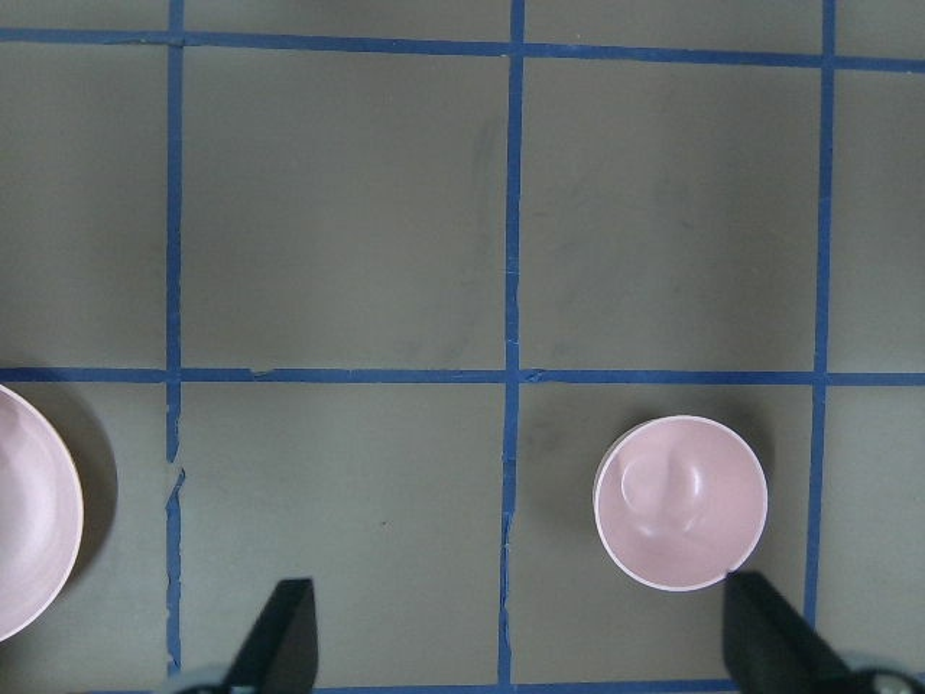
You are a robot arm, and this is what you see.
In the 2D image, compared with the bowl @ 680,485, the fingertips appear lower.
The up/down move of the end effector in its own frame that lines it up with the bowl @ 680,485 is 7.9 centimeters down.
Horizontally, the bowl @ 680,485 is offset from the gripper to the right.
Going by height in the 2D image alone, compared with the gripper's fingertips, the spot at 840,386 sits higher.
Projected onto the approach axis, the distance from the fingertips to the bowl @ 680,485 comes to 33.5 centimeters.
